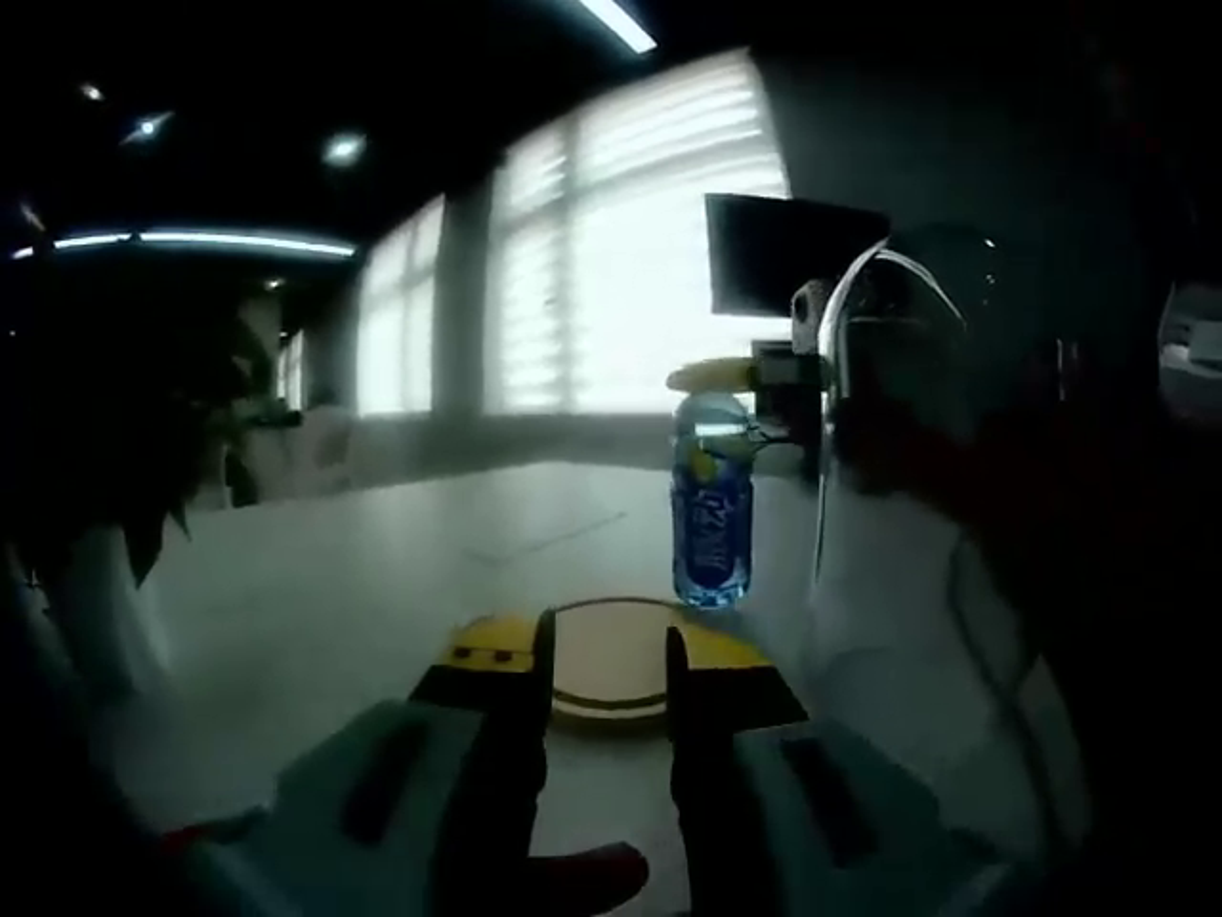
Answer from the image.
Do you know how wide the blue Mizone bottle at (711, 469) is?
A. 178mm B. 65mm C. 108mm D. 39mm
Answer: B
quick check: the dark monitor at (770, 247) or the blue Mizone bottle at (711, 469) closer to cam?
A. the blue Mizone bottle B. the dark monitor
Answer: A
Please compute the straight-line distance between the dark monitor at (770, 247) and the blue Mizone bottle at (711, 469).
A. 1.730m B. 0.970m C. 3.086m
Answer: B
